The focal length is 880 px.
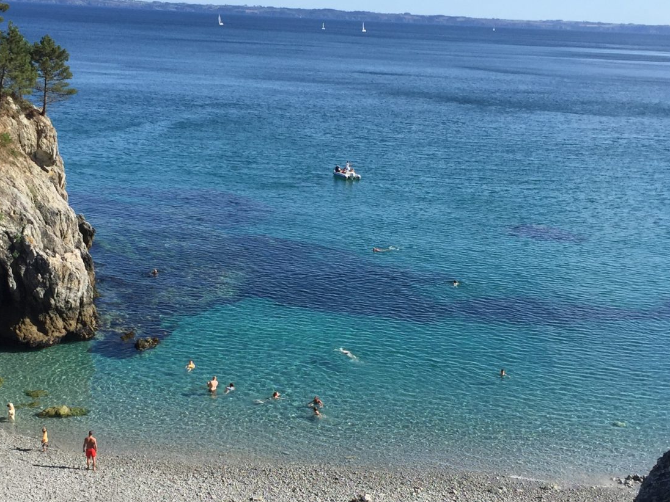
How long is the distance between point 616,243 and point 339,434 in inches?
1279

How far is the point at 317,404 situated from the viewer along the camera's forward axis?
3209cm

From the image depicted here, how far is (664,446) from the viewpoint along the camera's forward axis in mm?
31215

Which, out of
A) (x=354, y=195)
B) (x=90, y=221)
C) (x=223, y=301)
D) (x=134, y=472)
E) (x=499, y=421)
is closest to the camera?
(x=134, y=472)

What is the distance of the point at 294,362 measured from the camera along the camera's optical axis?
36034 mm

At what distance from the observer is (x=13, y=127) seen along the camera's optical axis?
38970 mm

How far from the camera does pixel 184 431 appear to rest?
30080 mm

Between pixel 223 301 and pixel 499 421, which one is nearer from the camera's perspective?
pixel 499 421

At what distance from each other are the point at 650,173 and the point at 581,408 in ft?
172

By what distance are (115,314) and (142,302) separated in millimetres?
1847

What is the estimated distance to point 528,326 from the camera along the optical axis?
41.7m

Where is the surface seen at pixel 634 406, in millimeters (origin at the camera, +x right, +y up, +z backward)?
(11324, -5953, -34189)

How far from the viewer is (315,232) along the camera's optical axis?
54.9 meters

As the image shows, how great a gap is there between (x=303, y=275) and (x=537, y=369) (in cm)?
1447

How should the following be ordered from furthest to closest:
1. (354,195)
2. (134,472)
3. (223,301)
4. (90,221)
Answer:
(354,195)
(90,221)
(223,301)
(134,472)

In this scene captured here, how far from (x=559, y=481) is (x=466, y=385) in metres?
7.05

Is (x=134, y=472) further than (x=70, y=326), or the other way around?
(x=70, y=326)

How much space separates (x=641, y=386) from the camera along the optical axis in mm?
35879

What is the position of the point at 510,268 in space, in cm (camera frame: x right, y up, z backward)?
(969, -105, -5034)

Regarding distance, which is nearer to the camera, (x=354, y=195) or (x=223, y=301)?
(x=223, y=301)

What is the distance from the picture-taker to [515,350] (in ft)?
127

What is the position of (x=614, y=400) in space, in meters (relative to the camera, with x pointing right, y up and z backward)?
(10.69, -5.81, -34.56)

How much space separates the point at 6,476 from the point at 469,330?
2213cm
